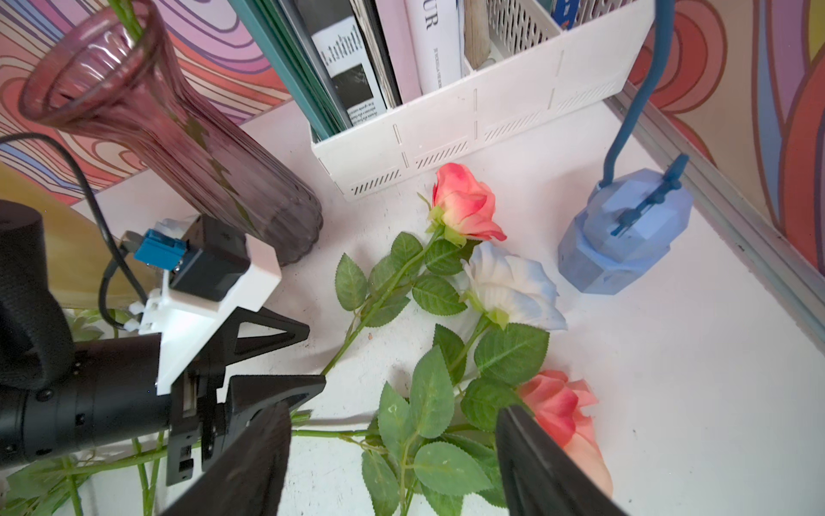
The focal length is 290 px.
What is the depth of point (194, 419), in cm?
17.2
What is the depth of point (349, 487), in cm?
24.5
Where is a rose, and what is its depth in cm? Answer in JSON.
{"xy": [511, 293], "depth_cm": 21.9}
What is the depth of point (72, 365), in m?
0.163
